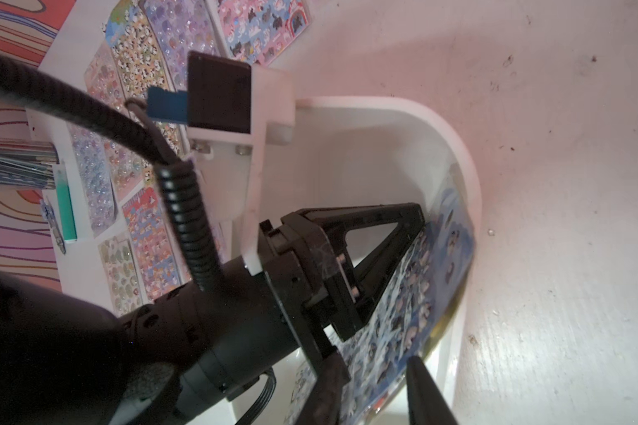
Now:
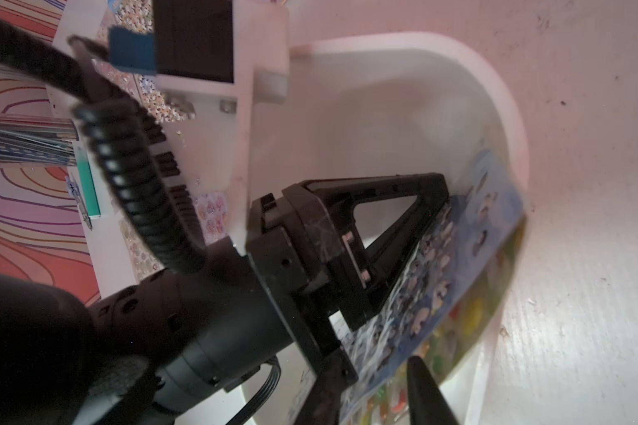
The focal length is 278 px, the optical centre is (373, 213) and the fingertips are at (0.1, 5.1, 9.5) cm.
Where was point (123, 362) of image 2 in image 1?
[150, 368]
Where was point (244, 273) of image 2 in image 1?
[253, 290]
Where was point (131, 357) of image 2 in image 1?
[157, 364]
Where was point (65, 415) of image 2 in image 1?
[105, 417]
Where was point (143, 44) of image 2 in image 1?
[177, 102]
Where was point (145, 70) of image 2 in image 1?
[181, 124]
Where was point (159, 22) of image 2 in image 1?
[192, 86]
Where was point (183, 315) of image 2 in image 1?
[200, 328]
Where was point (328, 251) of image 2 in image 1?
[328, 270]
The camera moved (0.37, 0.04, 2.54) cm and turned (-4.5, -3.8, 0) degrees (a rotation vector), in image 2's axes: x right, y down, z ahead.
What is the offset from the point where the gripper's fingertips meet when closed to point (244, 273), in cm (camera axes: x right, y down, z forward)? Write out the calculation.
In image 1: (253, 290)
Lens distortion: small
With the camera's turn undone = (253, 290) rotated by (4.5, 3.8, 0) degrees = (276, 265)
Shift in x = 276 - 244 = 32 px
Pixels from centre = 276 - 373 = -97 px
Depth = (focal length * move right - pixels from centre * move ahead) / shift = (278 * 0.37 - (-97) * 2.54) / 32 = (102.86 - (-246.38)) / 32 = 349.24 / 32 = 10.9 cm
Right of the camera: about -5.0 cm
Down from the camera: about 2.2 cm
From the fingertips = (right, down, depth) - fingertips = (-5.0, 2.2, 10.9) - (0.1, 5.1, 9.5) = (-5.1, -2.9, 1.4) cm
If I closed now, would that point be between the fingertips? no
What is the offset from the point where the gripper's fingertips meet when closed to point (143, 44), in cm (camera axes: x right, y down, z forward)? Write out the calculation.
In image 1: (177, 102)
Lens distortion: small
With the camera's turn undone = (177, 102) rotated by (4.5, 3.8, 0) degrees = (197, 81)
Shift in x = 197 - 143 = 54 px
Pixels from centre = 197 - 373 = -176 px
Depth = (focal length * move right - pixels from centre * move ahead) / shift = (278 * 0.37 - (-176) * 2.54) / 54 = (102.86 - (-447.04)) / 54 = 549.9 / 54 = 10.2 cm
Right of the camera: about -8.4 cm
Down from the camera: about -5.8 cm
From the fingertips = (right, down, depth) - fingertips = (-8.4, -5.8, 10.2) - (0.1, 5.1, 9.5) = (-8.5, -10.9, 0.7) cm
If I closed now, would that point be between the fingertips? no
